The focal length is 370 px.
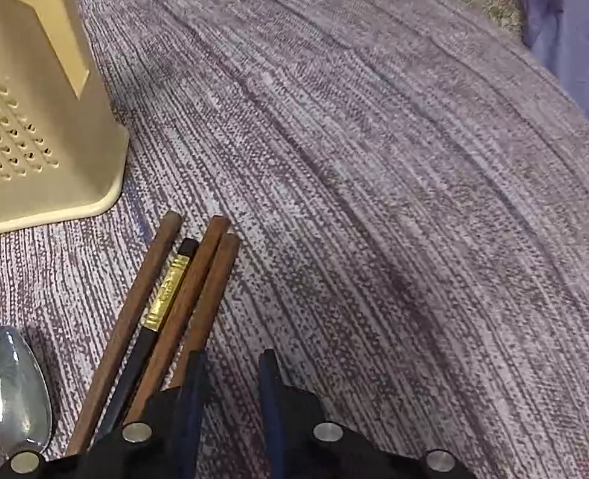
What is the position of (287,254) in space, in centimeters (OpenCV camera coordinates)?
(-0.3, 0.6, 15.0)

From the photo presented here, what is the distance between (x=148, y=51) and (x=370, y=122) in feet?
0.555

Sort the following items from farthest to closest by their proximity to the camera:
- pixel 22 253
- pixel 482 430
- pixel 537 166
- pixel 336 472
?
pixel 537 166, pixel 22 253, pixel 482 430, pixel 336 472

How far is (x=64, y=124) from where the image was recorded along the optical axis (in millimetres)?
119

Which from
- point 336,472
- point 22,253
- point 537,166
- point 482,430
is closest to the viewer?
point 336,472

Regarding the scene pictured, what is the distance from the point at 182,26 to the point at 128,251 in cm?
20.6

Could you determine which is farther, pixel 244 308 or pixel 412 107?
pixel 412 107

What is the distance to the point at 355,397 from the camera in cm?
12.2

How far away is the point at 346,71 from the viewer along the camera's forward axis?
0.715 feet

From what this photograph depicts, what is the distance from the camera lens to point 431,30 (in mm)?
261

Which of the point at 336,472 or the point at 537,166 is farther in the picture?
the point at 537,166

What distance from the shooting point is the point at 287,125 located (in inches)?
7.46

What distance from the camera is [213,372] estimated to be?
12.4 centimetres

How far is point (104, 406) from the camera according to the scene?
11.5 cm

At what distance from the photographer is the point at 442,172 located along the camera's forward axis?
0.177 m

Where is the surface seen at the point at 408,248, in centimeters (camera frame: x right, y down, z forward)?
(4.9, 0.3, 15.3)

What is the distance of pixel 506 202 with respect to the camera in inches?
6.68

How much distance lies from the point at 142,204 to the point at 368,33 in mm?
209

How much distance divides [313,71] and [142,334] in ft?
0.591

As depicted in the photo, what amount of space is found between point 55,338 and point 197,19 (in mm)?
261

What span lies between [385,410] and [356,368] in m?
0.019

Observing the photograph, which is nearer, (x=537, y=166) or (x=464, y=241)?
(x=464, y=241)

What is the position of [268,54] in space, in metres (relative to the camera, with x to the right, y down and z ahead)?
(-0.013, -0.124, 0.226)
